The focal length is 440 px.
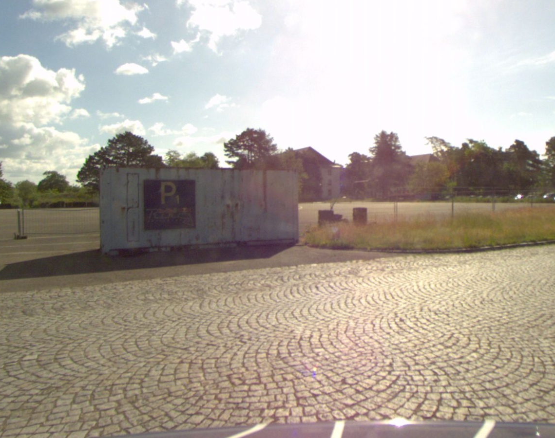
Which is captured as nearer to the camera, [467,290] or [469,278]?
[467,290]

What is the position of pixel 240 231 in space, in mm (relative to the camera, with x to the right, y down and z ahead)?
(-1066, 399, 14715)

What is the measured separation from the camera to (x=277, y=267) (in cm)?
1121

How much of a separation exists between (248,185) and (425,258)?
610cm

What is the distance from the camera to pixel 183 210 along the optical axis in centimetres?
1401

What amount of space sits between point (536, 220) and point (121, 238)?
17.6 m

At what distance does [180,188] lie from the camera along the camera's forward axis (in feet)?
45.7

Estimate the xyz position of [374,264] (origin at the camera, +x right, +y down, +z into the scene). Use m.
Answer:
(2.73, 1.23, 11.85)

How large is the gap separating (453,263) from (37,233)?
64.2 feet

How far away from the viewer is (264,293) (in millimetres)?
8322

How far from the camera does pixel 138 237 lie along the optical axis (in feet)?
44.7

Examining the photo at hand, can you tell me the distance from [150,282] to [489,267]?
26.2ft

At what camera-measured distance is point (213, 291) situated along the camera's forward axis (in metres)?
8.77

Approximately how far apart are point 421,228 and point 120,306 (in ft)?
45.6

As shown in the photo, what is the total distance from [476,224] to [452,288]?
11.5 metres

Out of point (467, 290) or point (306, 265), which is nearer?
point (467, 290)

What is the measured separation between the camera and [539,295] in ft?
22.9

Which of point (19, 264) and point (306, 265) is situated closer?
point (306, 265)

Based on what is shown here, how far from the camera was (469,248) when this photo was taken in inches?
509

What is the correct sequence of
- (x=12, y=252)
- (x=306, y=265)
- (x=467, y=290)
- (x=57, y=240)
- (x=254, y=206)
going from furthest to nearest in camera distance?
(x=57, y=240) > (x=12, y=252) > (x=254, y=206) > (x=306, y=265) > (x=467, y=290)

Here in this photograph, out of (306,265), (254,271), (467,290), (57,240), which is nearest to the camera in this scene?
(467,290)

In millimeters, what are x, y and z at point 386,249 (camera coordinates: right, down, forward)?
(3436, 942, 13342)

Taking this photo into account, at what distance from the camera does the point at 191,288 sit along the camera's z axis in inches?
364
